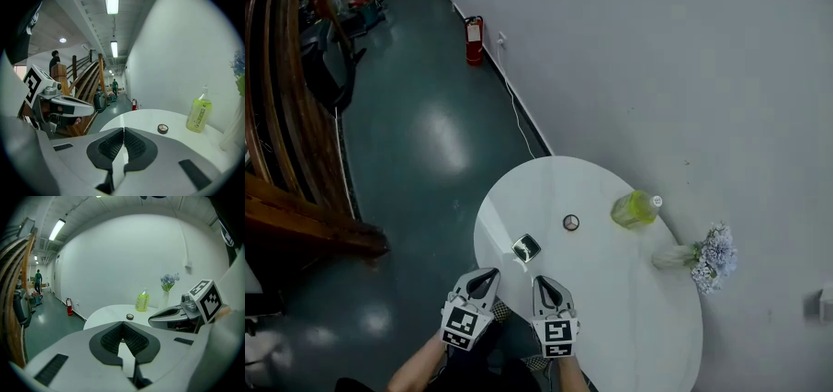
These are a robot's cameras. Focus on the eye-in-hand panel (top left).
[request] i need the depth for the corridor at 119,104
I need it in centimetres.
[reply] 268.1cm
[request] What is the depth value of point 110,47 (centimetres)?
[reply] 196.0cm
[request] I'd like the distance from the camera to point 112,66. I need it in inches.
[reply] 145.5in
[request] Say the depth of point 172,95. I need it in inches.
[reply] 19.6in
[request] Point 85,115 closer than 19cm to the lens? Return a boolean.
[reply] True
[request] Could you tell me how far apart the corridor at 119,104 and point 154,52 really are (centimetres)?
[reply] 232.9cm
